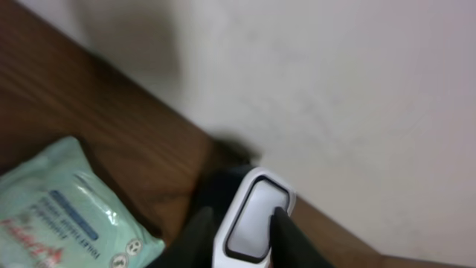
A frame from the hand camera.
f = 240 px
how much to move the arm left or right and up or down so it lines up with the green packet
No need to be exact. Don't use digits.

Left by one hundred twenty-three millimetres, down by sixty-six millimetres.

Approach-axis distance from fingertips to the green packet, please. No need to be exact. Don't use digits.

Fifty-five millimetres.

